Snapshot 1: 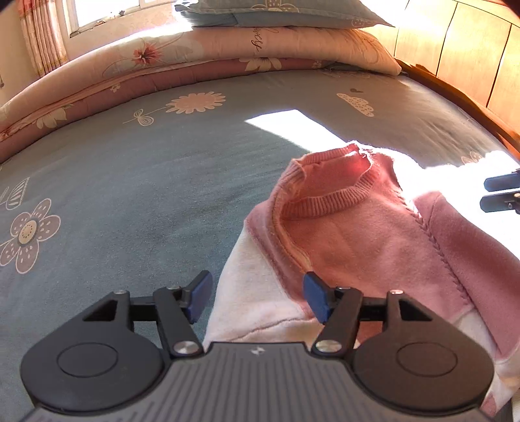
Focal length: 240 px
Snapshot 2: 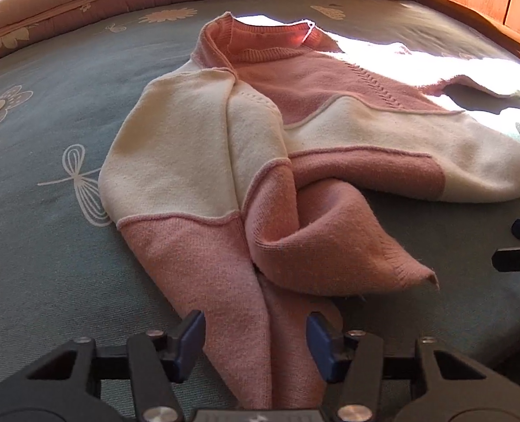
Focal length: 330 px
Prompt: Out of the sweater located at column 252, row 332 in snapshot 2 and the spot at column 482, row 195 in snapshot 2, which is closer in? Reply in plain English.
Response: Looks like the sweater located at column 252, row 332 in snapshot 2.

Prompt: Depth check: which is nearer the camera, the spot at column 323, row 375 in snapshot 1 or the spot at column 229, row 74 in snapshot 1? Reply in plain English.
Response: The spot at column 323, row 375 in snapshot 1 is closer to the camera.

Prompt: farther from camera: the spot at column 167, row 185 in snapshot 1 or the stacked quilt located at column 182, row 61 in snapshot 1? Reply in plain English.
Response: Probably the stacked quilt located at column 182, row 61 in snapshot 1.

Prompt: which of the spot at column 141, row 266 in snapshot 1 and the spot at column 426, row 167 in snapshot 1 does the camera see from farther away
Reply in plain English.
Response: The spot at column 426, row 167 in snapshot 1 lies farther out.

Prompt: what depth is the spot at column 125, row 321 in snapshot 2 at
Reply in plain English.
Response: 20.0 cm.

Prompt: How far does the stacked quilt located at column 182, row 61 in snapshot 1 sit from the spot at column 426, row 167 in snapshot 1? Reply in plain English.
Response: Around 68.7 cm, point to point.

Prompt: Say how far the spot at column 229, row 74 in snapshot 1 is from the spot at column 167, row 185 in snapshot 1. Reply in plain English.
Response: approx 51.9 cm

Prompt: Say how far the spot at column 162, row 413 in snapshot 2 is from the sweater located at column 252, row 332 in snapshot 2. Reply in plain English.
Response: I get 11.3 cm.

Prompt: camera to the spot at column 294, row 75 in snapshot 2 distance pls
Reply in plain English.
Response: It's about 42.2 cm away.

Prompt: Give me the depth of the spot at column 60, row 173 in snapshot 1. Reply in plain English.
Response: I'd say 38.8 cm.

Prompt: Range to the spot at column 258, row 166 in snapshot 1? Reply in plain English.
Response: 36.0 cm from the camera.

